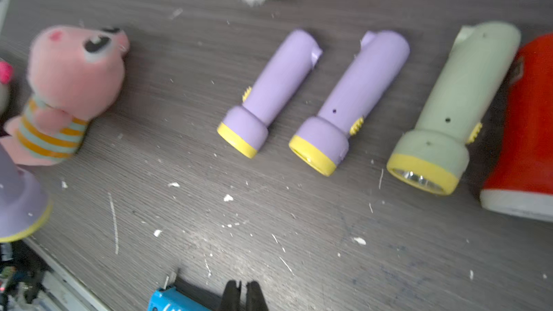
Going 5 cm along the direction the fingers point: short of the purple flashlight seen at <320, 142> still? Reply YES or NO. -> YES
My fingers vs the pink toy seen at <75, 74>: how far apart, left to right in centimetres? Number only. Positive means right. -> -19.6
how much do i slide the jaws over and up or down so they're lined up on the purple flashlight seen at <320, 142>
(Unit: centimetres) Number only. Use signs: + is right and down. -> [5.8, -1.6]
50 cm forward along the gripper axis — would that still leave it short of the pink toy seen at <75, 74>? Reply YES or NO. -> NO
